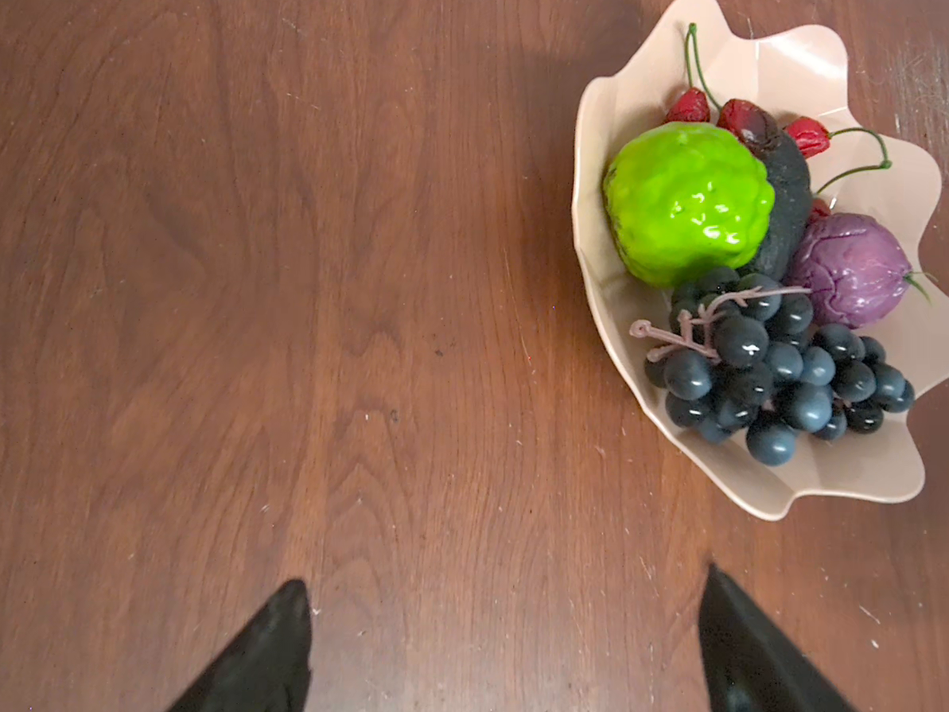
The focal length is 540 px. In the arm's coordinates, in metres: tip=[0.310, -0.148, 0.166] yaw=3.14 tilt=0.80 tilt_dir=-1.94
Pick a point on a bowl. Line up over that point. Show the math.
Bowl: at (833, 476)
Going straight down, the gripper lands at: (381, 513)
Error right in the picture: about 0.206 m
Error up in the picture: about 0.012 m
Picture right, in the arm's axes = (cos(yaw), sin(yaw)) = (cos(3.14), sin(3.14)) = (-1.000, 0.002)
Picture up, in the arm's axes = (-sin(yaw), cos(yaw)) = (-0.002, -1.000)
Move = error right * picture right + error up * picture up = 0.206 * (-1.000, 0.002) + 0.012 * (-0.002, -1.000) = (-0.206, -0.012) m
Target = tip + move = (0.310, -0.148) + (-0.206, -0.012) = (0.104, -0.160) m
Distance to move = sqrt((-0.206)^2 + (-0.012)^2) = 0.206 m
Lined up before moving (within 0.02 m)? 0.206 >= 0.02, so no
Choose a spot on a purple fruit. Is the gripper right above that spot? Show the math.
Purple fruit: at (850, 269)
Going straight down, the gripper lands at: (381, 513)
Error right in the picture: about 0.229 m
Error up in the picture: about 0.109 m
Picture right, in the arm's axes = (cos(yaw), sin(yaw)) = (cos(3.14), sin(3.14)) = (-1.000, 0.002)
Picture up, in the arm's axes = (-sin(yaw), cos(yaw)) = (-0.002, -1.000)
Move = error right * picture right + error up * picture up = 0.229 * (-1.000, 0.002) + 0.109 * (-0.002, -1.000) = (-0.229, -0.109) m
Target = tip + move = (0.310, -0.148) + (-0.229, -0.109) = (0.081, -0.257) m
Distance to move = sqrt((-0.229)^2 + (-0.109)^2) = 0.254 m
Lined up (within 0.02 m)? 0.254 >= 0.02, so no
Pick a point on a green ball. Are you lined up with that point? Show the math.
Green ball: at (690, 204)
Going straight down, the gripper lands at: (381, 513)
Error right in the picture: about 0.125 m
Error up in the picture: about 0.127 m
Picture right, in the arm's axes = (cos(yaw), sin(yaw)) = (cos(3.14), sin(3.14)) = (-1.000, 0.002)
Picture up, in the arm's axes = (-sin(yaw), cos(yaw)) = (-0.002, -1.000)
Move = error right * picture right + error up * picture up = 0.125 * (-1.000, 0.002) + 0.127 * (-0.002, -1.000) = (-0.125, -0.127) m
Target = tip + move = (0.310, -0.148) + (-0.125, -0.127) = (0.185, -0.275) m
Distance to move = sqrt((-0.125)^2 + (-0.127)^2) = 0.178 m
Lined up (within 0.02 m)? 0.178 >= 0.02, so no
